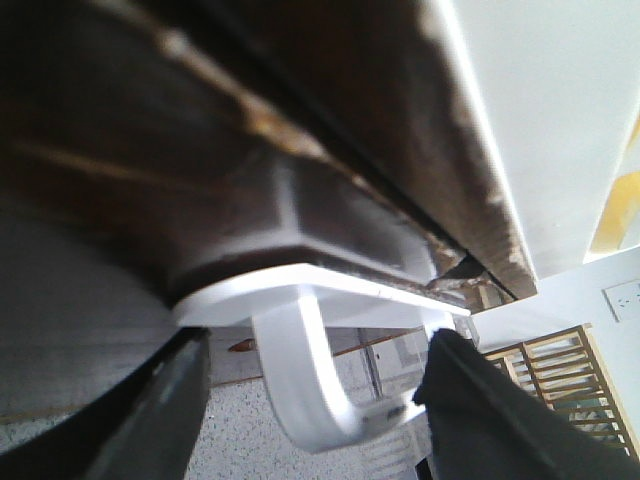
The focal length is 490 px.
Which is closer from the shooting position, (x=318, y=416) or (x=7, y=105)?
(x=7, y=105)

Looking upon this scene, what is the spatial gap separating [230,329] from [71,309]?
0.061 m

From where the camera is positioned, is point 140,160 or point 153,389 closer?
point 140,160

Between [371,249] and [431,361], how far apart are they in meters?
0.029

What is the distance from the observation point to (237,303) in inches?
3.68

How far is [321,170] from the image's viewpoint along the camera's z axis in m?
0.064

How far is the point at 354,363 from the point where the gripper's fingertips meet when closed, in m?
0.498

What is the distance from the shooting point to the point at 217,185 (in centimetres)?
6.0

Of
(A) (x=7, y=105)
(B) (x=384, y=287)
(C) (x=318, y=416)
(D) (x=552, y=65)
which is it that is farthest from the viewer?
(B) (x=384, y=287)

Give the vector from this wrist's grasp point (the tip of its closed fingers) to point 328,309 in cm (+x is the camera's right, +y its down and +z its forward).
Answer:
(0.2, -1.1, 0.7)

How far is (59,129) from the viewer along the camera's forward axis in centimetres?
4.4

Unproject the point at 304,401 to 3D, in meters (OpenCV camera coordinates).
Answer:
(-0.003, 0.038, 0.104)

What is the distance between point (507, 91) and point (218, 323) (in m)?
0.072

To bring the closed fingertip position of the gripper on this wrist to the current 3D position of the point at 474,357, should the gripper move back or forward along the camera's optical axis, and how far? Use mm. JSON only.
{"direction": "back", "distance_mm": 19}

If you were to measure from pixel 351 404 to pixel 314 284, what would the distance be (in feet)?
0.105

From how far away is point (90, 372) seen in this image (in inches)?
5.42

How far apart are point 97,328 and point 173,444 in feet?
0.098

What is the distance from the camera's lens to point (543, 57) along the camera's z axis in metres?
0.067

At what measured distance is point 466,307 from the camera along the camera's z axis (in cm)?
25.6

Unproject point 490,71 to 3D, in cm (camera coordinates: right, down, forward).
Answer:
(2.3, -2.0, 6.6)

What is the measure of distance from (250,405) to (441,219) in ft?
1.041

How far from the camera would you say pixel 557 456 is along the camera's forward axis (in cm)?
6.7

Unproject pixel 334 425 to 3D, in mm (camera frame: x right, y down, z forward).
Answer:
(3, 43, 103)

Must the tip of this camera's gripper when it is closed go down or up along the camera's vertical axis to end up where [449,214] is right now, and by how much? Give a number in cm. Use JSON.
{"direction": "up", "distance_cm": 3.4}

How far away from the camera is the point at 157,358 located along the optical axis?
0.303ft

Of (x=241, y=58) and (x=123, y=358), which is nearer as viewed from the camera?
(x=241, y=58)

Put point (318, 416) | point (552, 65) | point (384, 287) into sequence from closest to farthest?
point (552, 65) < point (318, 416) < point (384, 287)
